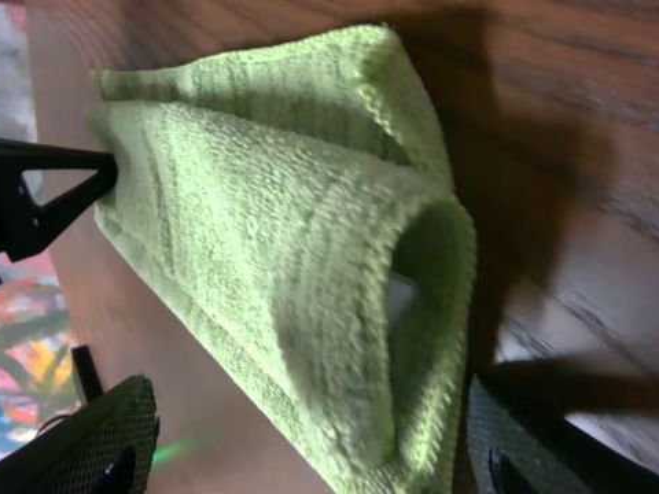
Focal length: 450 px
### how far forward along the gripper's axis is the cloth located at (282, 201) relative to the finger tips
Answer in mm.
Still 22 mm.

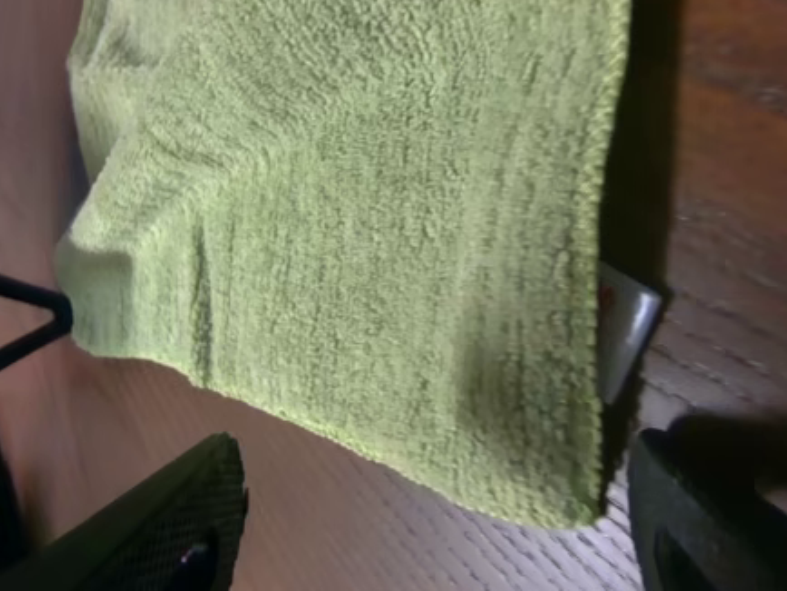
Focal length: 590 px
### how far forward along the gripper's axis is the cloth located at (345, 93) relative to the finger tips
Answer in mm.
Still 75 mm.

